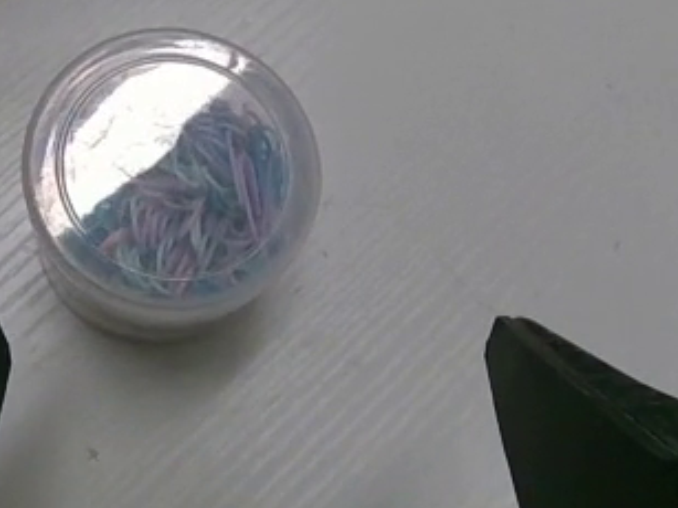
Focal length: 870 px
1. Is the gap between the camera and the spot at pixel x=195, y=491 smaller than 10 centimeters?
no
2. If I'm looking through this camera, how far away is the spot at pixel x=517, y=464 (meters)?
0.135
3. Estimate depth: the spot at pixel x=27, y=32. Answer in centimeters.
21.8
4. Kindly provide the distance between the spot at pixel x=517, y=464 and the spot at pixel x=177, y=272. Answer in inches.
2.9
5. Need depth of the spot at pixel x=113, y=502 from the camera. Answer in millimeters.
202
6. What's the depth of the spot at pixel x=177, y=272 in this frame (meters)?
0.171
